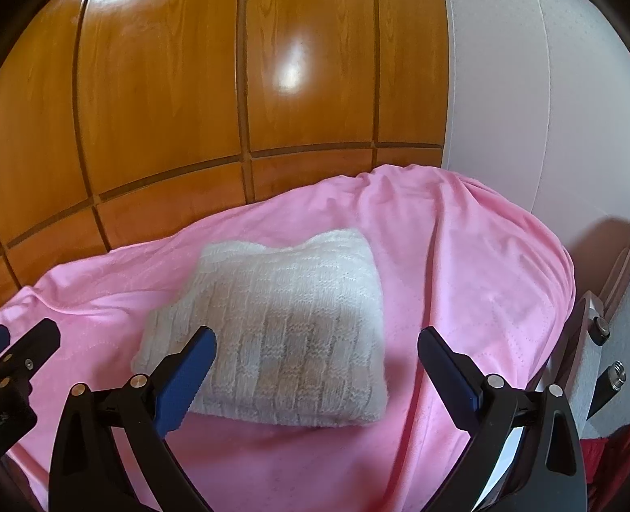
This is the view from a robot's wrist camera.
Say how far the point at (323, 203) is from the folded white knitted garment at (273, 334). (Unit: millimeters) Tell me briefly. Looks like 406mm.
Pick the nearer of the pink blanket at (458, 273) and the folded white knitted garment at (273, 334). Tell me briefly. The folded white knitted garment is nearer.
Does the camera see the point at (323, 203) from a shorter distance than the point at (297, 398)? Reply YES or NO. NO
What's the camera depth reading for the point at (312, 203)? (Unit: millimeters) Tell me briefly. It's roughly 558mm from the lens.
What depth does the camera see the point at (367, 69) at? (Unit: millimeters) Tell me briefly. Looks like 535mm.
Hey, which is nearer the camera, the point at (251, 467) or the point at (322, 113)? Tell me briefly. The point at (251, 467), it seems.
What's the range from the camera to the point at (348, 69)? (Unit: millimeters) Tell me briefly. The depth is 518mm.
